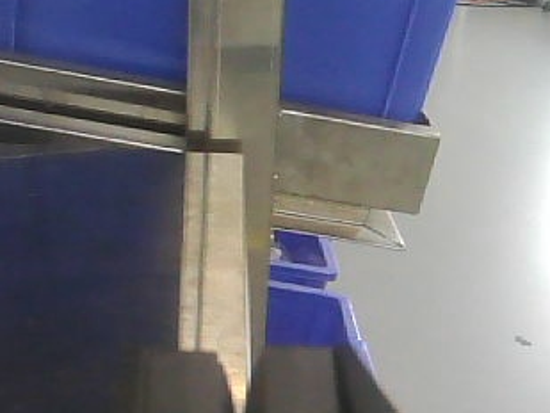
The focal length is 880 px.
Looking through the camera, pixel (104, 36) is about 0.65 m away.
The straight-line distance between pixel (244, 27) and pixel (104, 36) is 0.13 m.
Between pixel (205, 77) and pixel (319, 339), the one more in the foreground is pixel (205, 77).
Checking pixel (80, 383) against pixel (469, 251), the one with less depth is pixel (80, 383).
Pixel (436, 310) appears at a camera distance of 1.69 m.
Straight-line distance, pixel (80, 383) to pixel (436, 310): 1.39 m.
